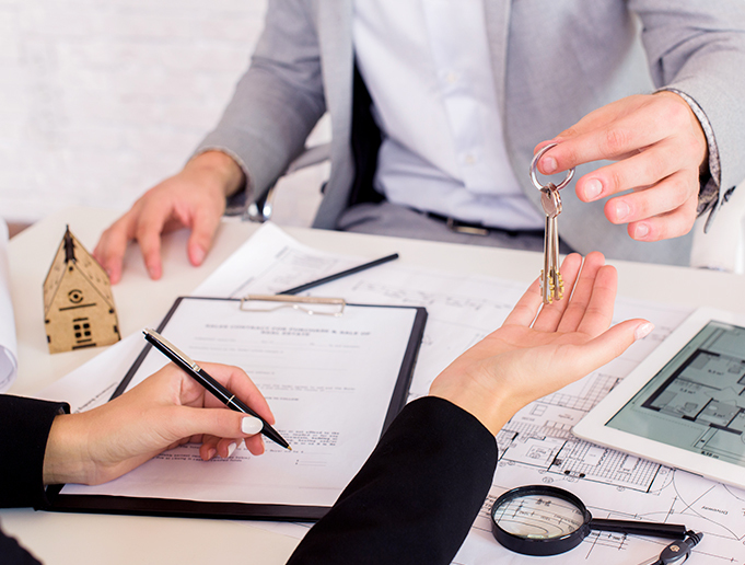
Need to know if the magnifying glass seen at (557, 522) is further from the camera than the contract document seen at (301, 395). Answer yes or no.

no

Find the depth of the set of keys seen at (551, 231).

77.0 cm

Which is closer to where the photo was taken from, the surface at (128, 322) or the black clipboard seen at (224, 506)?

the black clipboard seen at (224, 506)

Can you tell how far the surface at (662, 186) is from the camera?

79.2 cm

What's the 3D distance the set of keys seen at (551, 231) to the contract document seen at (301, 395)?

23.8 cm

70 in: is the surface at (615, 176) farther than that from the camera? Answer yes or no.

no

